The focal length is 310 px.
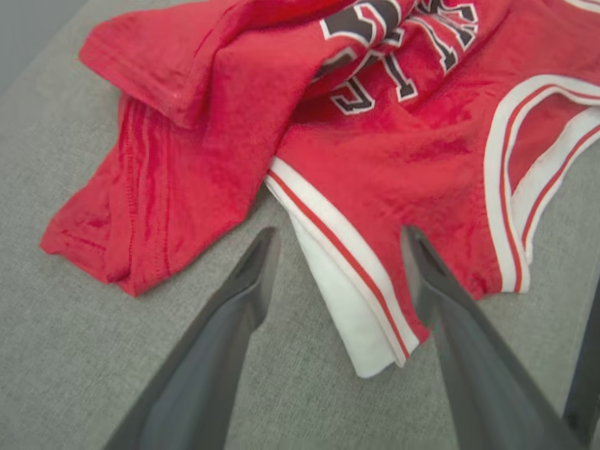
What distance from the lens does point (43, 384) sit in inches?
6.70

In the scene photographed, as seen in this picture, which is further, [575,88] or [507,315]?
[575,88]

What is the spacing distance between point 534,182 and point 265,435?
206 millimetres

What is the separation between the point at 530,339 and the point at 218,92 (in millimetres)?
210

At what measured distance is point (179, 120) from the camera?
16.5 cm

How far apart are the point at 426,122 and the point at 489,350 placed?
0.485 feet

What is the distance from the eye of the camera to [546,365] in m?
0.148

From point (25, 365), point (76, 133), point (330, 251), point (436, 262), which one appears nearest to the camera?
point (436, 262)

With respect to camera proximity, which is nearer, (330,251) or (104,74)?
(330,251)

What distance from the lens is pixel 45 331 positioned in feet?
0.586

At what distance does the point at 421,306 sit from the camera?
81mm

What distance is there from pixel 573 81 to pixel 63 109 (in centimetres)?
36.7

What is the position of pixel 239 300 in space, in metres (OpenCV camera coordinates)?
(-0.014, 0.018, 0.075)

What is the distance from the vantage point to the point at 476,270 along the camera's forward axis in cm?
15.4

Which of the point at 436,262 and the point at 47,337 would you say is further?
the point at 47,337

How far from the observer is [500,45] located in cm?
18.9

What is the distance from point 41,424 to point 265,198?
16.7cm

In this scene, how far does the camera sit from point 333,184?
150mm

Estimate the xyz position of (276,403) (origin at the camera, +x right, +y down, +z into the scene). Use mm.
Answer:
(-11, 88, 153)

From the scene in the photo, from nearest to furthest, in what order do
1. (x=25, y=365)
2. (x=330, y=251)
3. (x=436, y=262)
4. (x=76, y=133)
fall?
(x=436, y=262) < (x=330, y=251) < (x=25, y=365) < (x=76, y=133)

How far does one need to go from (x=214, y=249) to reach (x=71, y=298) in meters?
0.086

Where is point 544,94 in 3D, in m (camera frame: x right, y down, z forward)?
(0.154, -0.083, 0.172)

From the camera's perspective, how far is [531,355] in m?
0.150
